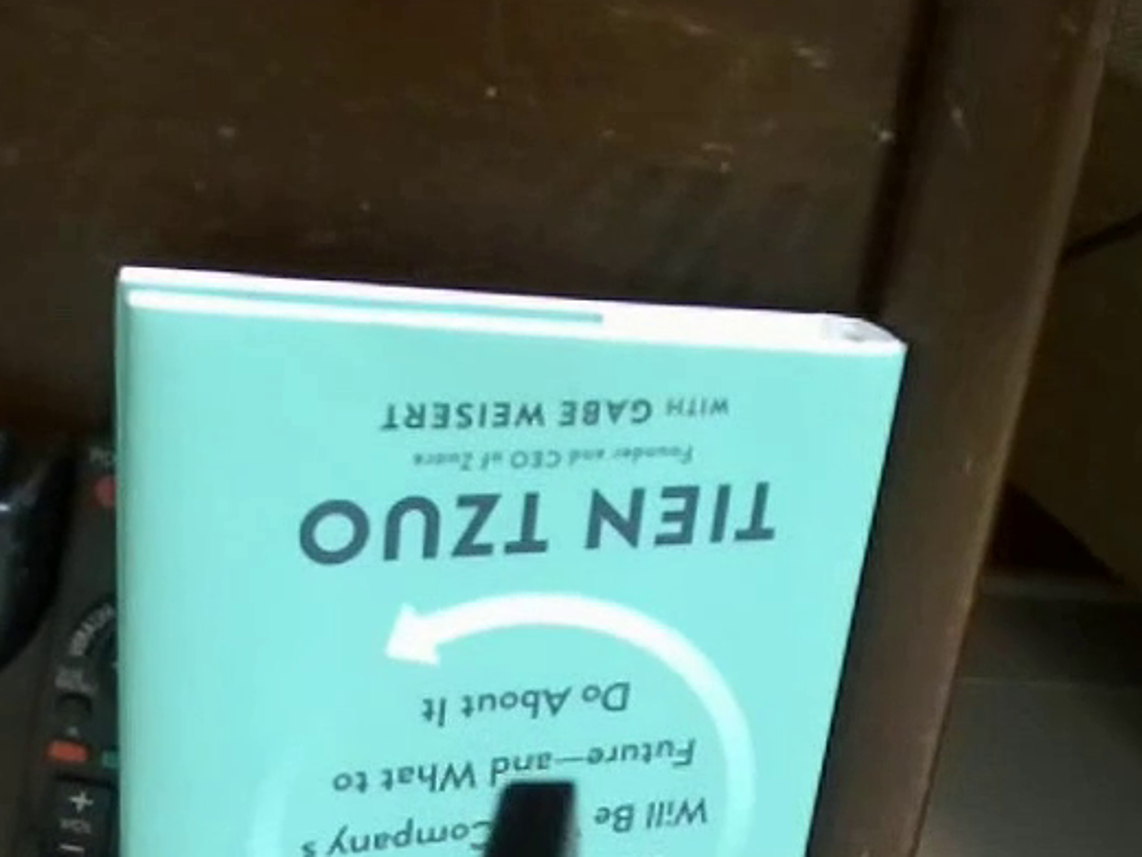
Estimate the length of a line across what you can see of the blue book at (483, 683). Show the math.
Physical span ≈ 15.6 cm
Opposite edges: (120, 658), (831, 708)
Span in pixels = √((831 - 120)² + (708 - 658)²) = 713 px
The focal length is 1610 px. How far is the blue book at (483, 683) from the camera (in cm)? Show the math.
Distance from the camera = focal length × physical span / span in pixels = 1610 × 15.6 / 713 = 35.2 cm
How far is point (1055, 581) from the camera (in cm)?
105.1
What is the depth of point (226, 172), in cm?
33.1
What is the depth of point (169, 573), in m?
0.311
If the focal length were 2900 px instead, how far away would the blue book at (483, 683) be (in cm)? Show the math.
Distance from the camera = focal length × physical span / span in pixels = 2900 × 15.6 / 713 = 63.5 cm
